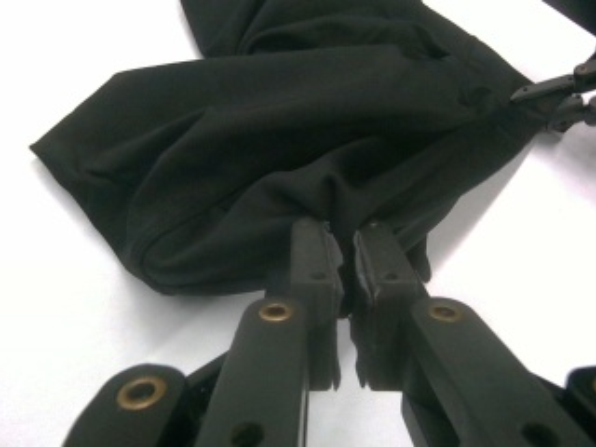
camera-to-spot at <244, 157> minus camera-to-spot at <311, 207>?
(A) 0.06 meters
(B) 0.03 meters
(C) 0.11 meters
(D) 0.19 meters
B
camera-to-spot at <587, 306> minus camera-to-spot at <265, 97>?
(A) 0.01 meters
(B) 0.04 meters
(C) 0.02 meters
B
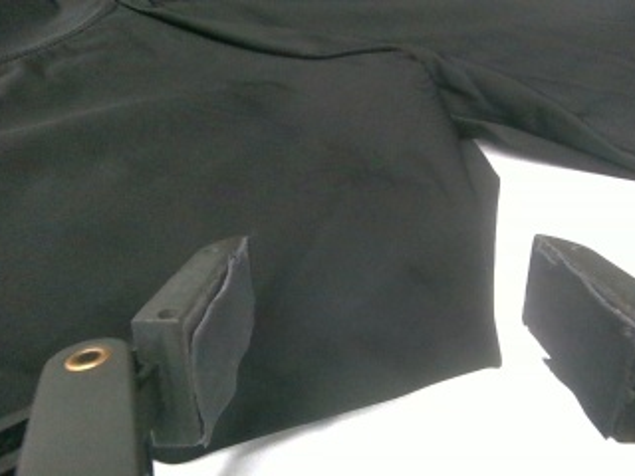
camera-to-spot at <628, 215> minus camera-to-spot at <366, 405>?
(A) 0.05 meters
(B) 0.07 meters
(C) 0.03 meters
A
